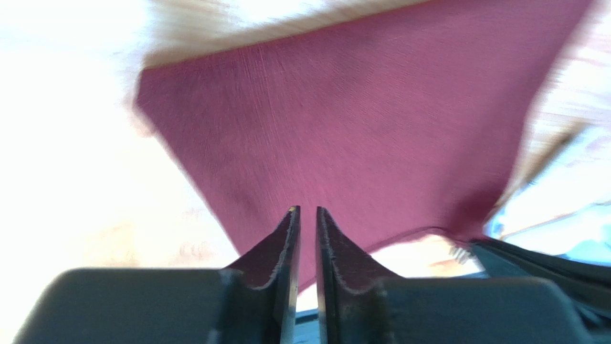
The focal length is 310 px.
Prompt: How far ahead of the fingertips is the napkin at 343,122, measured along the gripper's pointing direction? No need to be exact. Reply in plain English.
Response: The gripper's remaining advance to be level with the napkin at 343,122 is 8 centimetres.

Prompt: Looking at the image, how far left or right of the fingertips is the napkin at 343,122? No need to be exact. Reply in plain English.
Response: Measured left/right from the fingertips, the napkin at 343,122 sits 2 centimetres right.

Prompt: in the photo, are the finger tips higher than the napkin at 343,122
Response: No.

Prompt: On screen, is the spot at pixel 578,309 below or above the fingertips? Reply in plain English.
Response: In the picture, the spot at pixel 578,309 is below the fingertips.

